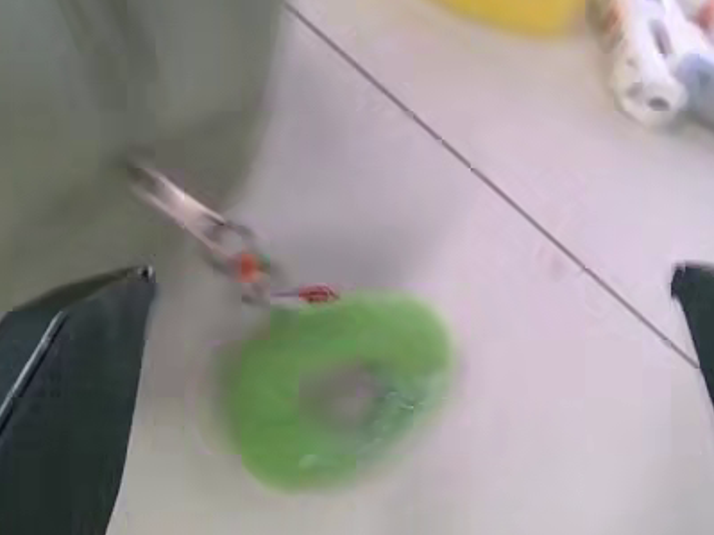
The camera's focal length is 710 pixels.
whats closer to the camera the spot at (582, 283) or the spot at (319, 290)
The spot at (319, 290).
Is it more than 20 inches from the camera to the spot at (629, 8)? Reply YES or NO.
NO.
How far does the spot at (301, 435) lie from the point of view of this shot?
8.2 inches.
